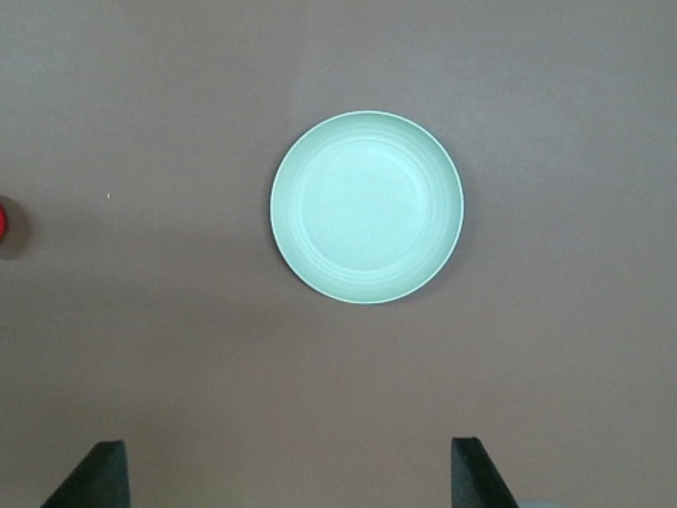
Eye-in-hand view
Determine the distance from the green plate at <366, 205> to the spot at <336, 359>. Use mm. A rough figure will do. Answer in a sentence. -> It comes to 195 mm.
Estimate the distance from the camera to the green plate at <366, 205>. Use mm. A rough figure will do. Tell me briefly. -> Somewhere near 654 mm.
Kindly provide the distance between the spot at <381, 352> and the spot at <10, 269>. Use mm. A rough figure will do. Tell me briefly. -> Best guess: 476 mm.
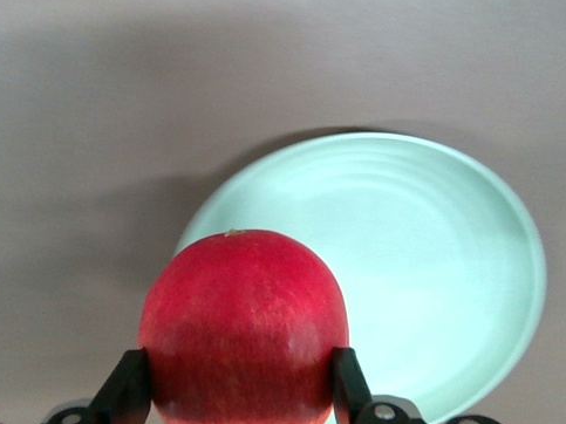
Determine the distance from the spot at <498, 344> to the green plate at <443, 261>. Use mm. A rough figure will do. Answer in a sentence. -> It comes to 68 mm.
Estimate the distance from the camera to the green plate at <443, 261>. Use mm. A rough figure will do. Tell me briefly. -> Somewhere near 288 mm.
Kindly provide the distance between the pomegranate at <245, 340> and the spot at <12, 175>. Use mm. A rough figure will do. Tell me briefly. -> Best guess: 214 mm.
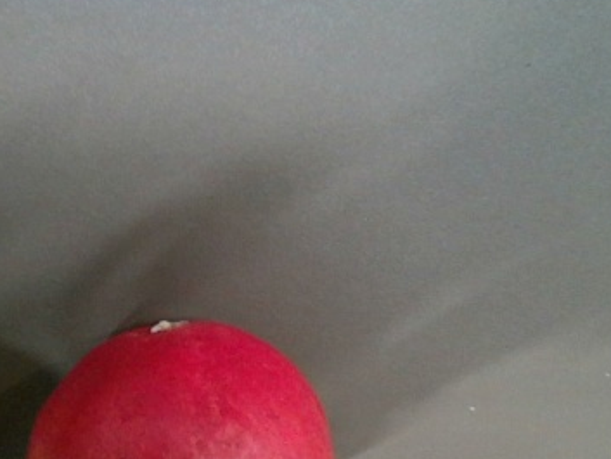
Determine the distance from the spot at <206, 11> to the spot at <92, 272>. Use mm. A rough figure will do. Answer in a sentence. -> It comes to 73 mm.
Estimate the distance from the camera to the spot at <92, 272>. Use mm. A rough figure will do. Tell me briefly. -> Somewhere near 175 mm.
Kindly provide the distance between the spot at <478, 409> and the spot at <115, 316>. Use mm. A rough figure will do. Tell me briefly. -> Best guess: 110 mm.
